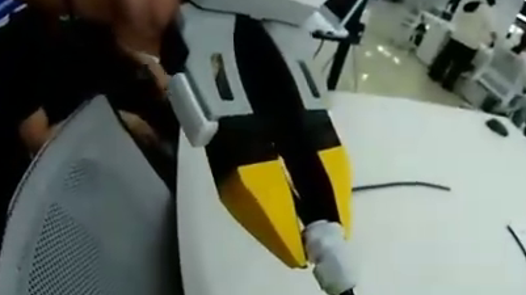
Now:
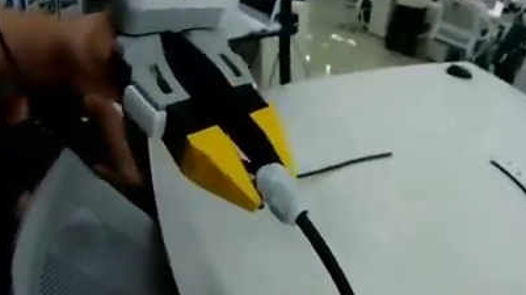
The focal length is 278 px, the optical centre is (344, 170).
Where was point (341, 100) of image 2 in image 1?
[384, 124]
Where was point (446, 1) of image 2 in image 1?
[499, 50]
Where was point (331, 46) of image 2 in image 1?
[374, 57]
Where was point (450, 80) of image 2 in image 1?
[487, 134]
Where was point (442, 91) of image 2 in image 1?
[478, 142]
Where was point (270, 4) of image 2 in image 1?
[344, 8]
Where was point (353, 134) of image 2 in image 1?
[388, 163]
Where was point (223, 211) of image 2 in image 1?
hidden
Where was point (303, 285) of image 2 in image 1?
out of view
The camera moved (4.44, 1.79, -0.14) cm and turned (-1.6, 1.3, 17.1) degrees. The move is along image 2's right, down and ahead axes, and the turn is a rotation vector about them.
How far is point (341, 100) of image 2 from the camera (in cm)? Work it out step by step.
In image 1: (384, 124)
Lens distortion: small
With the camera's turn undone = (384, 124) rotated by (1.6, -1.3, -17.1) degrees = (361, 107)
Shift in x = 361 - 341 = 20 px
Pixels from centre = 361 - 344 = 17 px
Depth = (focal length * move right - pixels from centre * move ahead) / shift = (278 * 4.44 - 17 * (-0.14)) / 20 = (1234.32 - (-2.38)) / 20 = 1236.7 / 20 = 61.8 cm
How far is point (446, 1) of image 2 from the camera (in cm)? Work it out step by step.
In image 1: (499, 50)
Lens distortion: too large to triangulate
Estimated depth: about 264.9 cm
